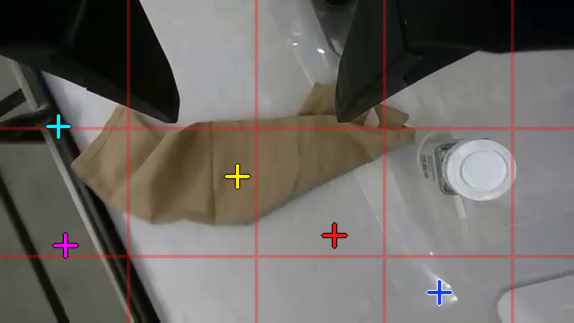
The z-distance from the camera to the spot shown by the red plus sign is 341 millimetres.
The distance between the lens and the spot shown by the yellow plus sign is 349 millimetres.
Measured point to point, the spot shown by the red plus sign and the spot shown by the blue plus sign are 132 millimetres apart.
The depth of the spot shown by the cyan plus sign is 391 millimetres.
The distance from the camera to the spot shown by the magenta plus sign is 1422 millimetres.
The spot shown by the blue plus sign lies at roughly 325 millimetres from the camera.
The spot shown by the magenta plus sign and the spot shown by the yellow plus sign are 1536 millimetres apart.
